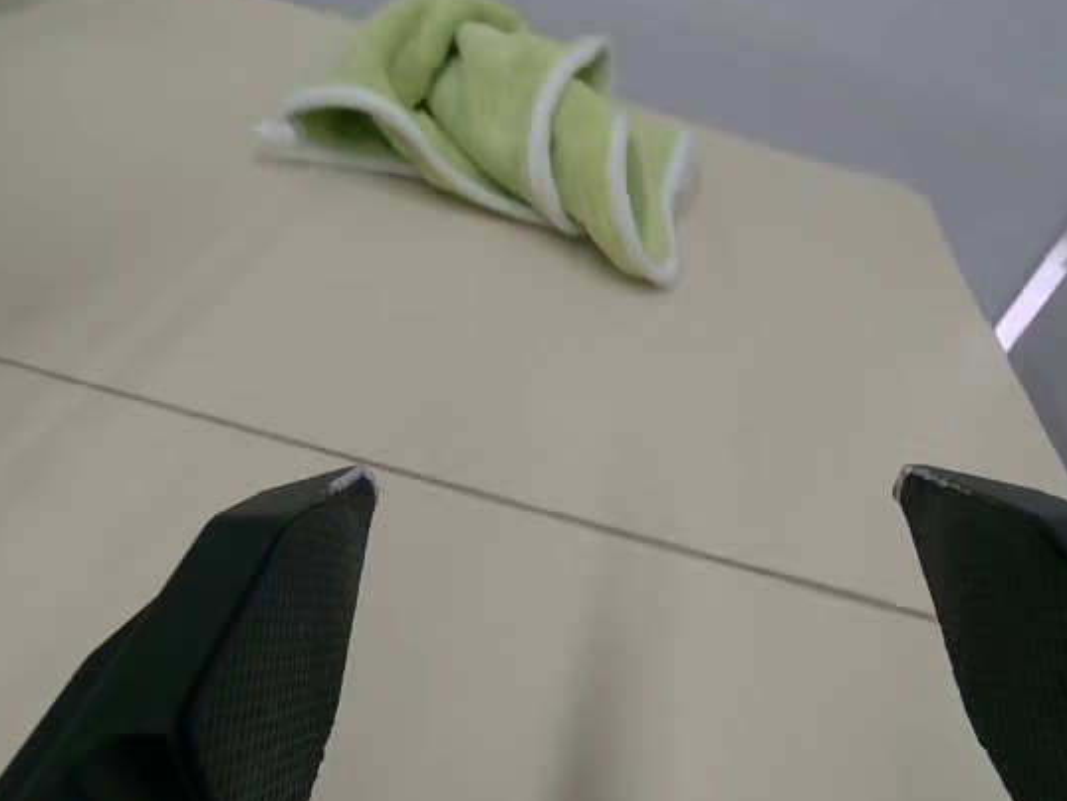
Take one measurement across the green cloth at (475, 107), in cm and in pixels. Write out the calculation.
Actual size ≈ 17.2 cm
Opposite edges: (341, 62), (685, 179)
Apparent size = √((685 - 341)² + (179 - 62)²) = 363 px
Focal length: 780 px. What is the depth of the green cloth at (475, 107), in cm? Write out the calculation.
Distance = focal length · actual size / apparent size = 780 · 17.2 / 363 = 37.0 cm
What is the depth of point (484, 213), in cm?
37.6
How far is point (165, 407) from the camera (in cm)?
23.6
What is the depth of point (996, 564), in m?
0.080
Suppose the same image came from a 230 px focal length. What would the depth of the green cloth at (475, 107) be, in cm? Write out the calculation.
Distance = focal length · actual size / apparent size = 230 · 17.2 / 363 = 10.9 cm
